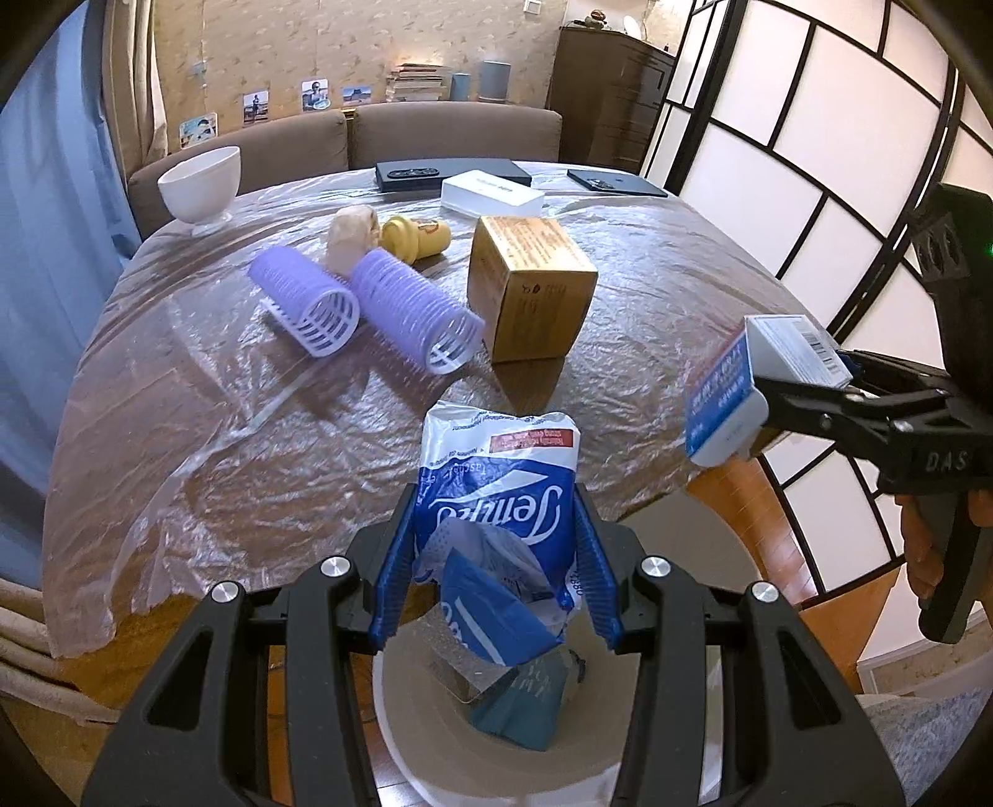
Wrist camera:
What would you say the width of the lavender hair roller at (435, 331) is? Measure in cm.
I'd say 3.6cm.

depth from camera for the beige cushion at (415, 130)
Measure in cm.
126.2cm, roughly.

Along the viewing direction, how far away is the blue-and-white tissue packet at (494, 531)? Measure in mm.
103mm.

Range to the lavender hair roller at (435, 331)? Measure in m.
It's roughly 0.171m from the lens.

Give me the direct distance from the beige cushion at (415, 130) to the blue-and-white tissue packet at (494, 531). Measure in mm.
That's roughly 1685mm.

